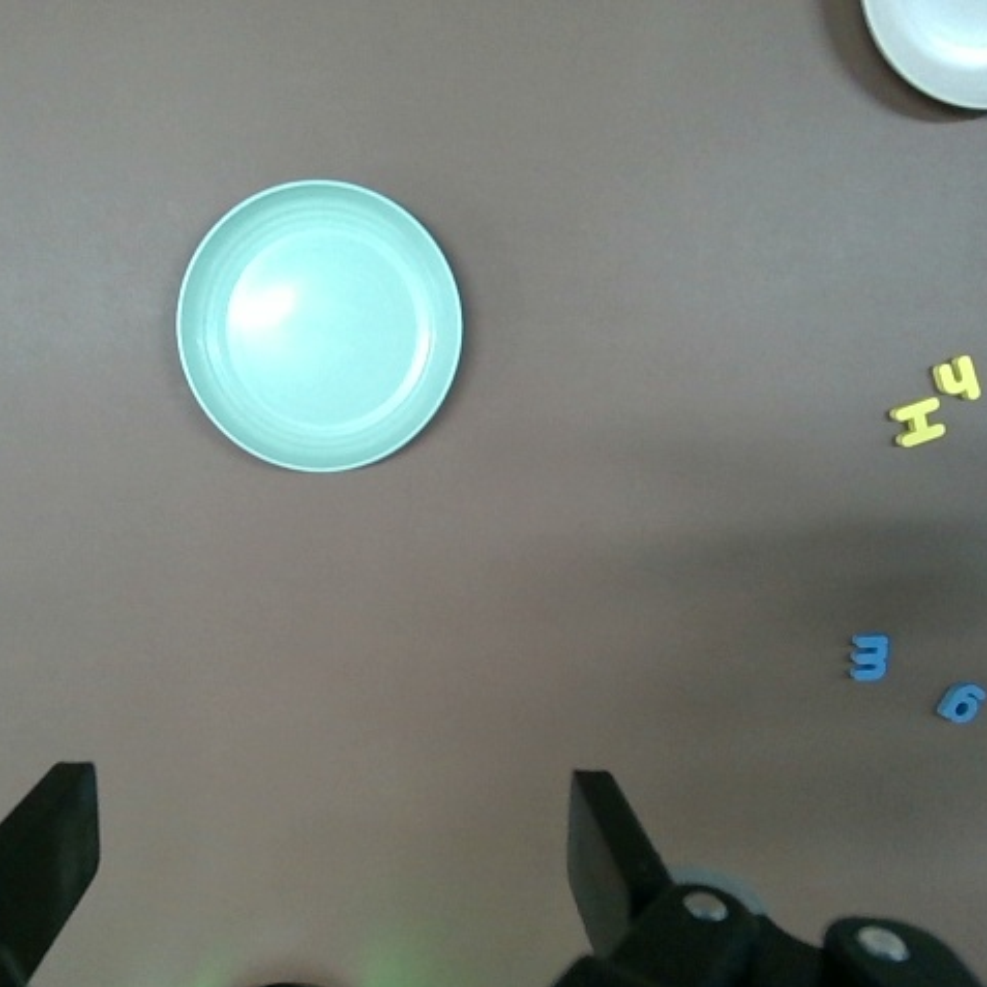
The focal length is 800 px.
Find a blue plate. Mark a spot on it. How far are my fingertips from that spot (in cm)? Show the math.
Where the fingertips would meet: pixel (334, 808), depth ≈ 16.4 cm
Blue plate: pixel (321, 305), depth ≈ 57.6 cm
Ahead = object depth - fingertip depth = 57.6 - 16.4 = 41.2 cm
Right of the fingertips ≈ -3.5 cm
Down from the fingertips ≈ -20.6 cm
Total distance = √(ahead² + right² + down²) = √(41.2² + (-3.5)² + (-20.6)²) = 46.2 cm
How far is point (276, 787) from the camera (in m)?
0.658
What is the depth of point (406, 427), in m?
0.575
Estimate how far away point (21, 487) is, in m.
0.609
